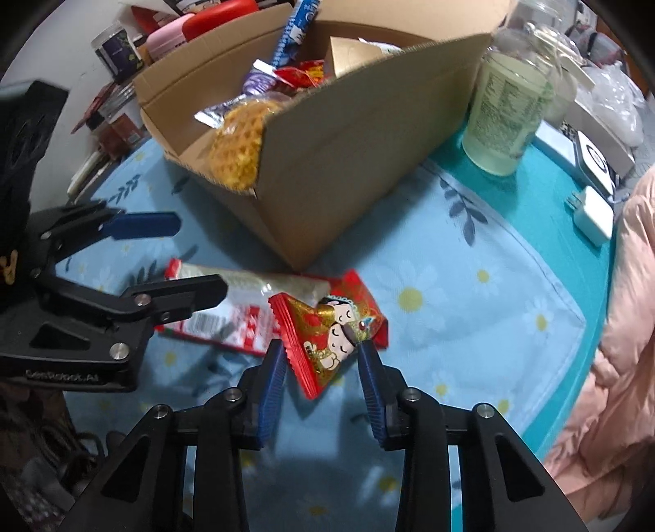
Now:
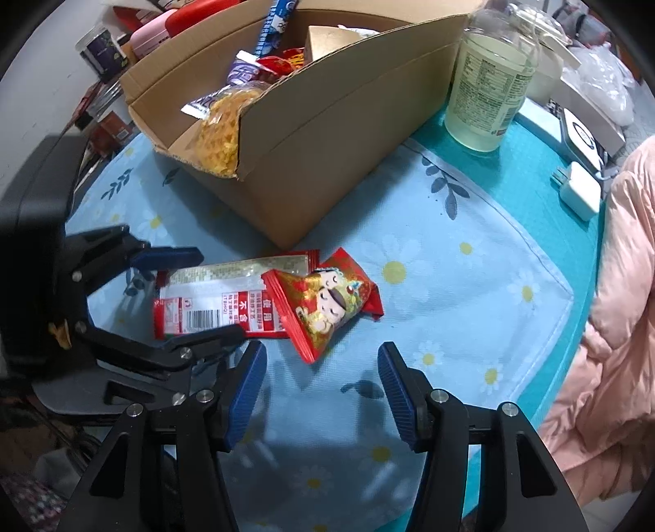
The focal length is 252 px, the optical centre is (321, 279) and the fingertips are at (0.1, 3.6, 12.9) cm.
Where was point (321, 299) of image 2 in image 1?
[332, 335]
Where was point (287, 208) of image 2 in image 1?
[305, 228]
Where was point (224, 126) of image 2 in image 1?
[239, 137]
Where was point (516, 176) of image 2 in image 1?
[532, 201]
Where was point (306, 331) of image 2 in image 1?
[312, 366]
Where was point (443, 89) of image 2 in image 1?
[461, 109]
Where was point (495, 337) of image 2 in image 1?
[508, 367]
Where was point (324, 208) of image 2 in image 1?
[339, 229]
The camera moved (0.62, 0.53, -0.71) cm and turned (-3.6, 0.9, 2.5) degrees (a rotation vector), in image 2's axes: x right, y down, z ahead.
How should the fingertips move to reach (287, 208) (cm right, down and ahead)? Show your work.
Same point in image 1: (305, 228)
Lens distortion: small
With the camera's turn undone = (305, 228) rotated by (3.6, -0.9, -2.5) degrees = (298, 212)
Parallax in x = 298 - 287 = 11 px
Pixels from centre = 298 - 321 = -23 px
Depth = (focal length * move right - pixels from centre * move ahead) / parallax = (252 * 0.62 - (-23) * (-0.71)) / 11 = (156.24 - 16.33) / 11 = 139.91 / 11 = 12.7 cm
Right of the camera = (x - centre x) * depth / focal length = (287 - 321) * 12.7 / 252 = -1.7 cm
Down from the camera = (y - centre y) * depth / focal length = (208 - 279) * 12.7 / 252 = -3.6 cm
Offset = (right, down, depth) - fingertips = (-1.7, -3.6, 12.7) - (0.1, 3.6, 12.9) = (-1.8, -7.2, -0.2) cm
Between the fingers? no
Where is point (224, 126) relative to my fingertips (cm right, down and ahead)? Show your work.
Same point in image 1: (239, 137)
Lens distortion: too large to triangulate
Depth by eye ≈ 16.9 cm
Right of the camera ≈ -8.0 cm
Down from the camera ≈ -12.6 cm
Offset = (right, down, depth) - fingertips = (-8.0, -12.6, 16.9) - (0.1, 3.6, 12.9) = (-8.1, -16.2, 4.0) cm
Between the fingers? no
